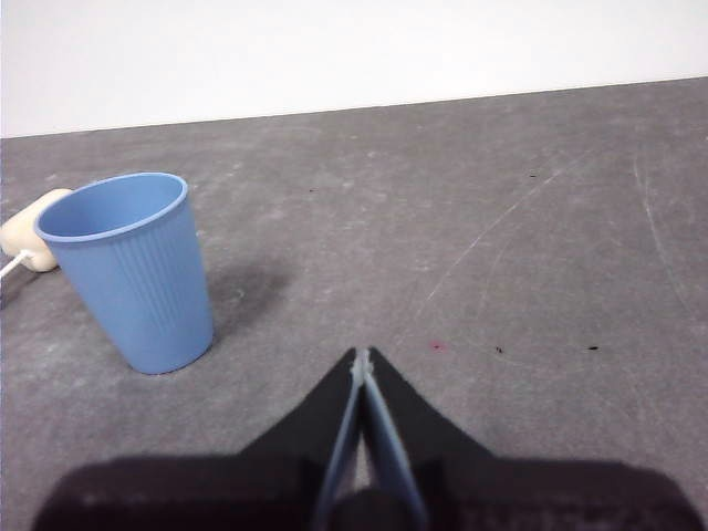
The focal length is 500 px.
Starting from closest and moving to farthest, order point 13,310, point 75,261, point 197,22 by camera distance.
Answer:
point 75,261 < point 13,310 < point 197,22

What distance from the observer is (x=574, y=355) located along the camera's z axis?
28.2 centimetres

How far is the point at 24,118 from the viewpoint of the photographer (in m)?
0.804

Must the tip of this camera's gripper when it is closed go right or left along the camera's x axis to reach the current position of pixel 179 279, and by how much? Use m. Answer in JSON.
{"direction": "left", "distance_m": 0.103}

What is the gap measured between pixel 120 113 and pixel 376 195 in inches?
20.39

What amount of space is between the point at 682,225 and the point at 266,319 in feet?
1.032

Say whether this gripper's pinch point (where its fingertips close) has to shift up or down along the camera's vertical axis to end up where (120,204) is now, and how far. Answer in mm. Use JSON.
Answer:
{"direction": "up", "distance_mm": 62}

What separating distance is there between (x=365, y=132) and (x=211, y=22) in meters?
0.270

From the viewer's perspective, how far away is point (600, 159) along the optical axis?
19.18 inches

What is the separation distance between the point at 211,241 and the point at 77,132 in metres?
0.519

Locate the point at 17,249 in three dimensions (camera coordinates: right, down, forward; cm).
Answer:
(-29.2, -1.2, 42.3)

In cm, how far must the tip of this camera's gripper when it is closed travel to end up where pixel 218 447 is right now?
16.4

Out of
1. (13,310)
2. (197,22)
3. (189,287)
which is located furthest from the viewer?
(197,22)

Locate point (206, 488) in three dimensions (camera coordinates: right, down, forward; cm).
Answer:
(-1.7, 2.4, 5.3)

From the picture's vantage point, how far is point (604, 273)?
339 millimetres

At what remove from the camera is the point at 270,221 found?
1.539 ft

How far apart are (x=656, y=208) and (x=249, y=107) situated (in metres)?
0.573

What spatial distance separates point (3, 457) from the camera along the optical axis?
0.892ft

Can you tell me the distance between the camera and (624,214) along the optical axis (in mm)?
399

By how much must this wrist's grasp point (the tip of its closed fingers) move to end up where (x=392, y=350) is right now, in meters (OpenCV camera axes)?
(0.018, 0.027, 0.171)

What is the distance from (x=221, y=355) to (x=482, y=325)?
0.547 feet

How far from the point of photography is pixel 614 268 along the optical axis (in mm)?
342

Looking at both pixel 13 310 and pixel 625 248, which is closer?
pixel 625 248

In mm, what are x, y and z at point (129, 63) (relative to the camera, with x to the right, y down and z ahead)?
(-342, -294, 736)

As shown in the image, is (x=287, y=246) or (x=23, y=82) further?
(x=23, y=82)

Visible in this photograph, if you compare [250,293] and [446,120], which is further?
[446,120]

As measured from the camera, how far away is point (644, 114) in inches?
22.52
